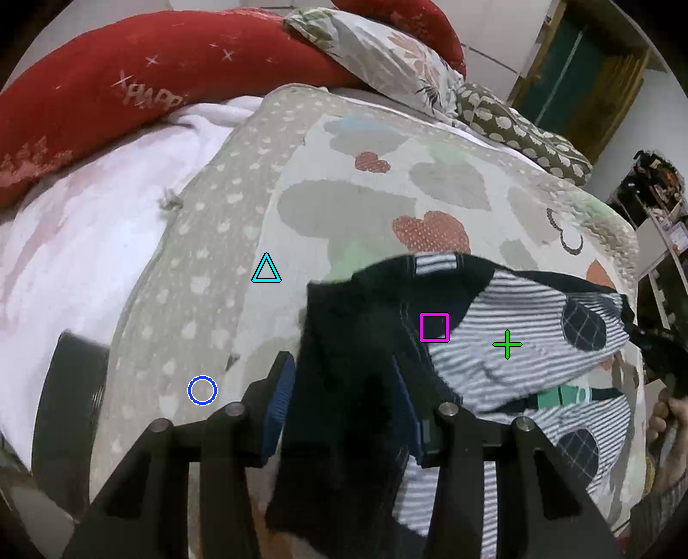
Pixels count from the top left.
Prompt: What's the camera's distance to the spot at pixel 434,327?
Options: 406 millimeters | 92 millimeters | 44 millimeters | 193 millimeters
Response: 193 millimeters

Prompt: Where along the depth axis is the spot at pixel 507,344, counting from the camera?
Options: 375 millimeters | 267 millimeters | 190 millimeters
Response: 190 millimeters

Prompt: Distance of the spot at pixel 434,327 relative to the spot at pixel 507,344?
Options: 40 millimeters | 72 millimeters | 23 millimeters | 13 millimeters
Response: 72 millimeters

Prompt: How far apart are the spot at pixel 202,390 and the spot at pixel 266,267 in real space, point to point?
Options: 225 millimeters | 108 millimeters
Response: 108 millimeters

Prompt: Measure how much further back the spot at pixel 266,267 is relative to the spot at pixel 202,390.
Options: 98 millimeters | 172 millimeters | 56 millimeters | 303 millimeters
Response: 56 millimeters

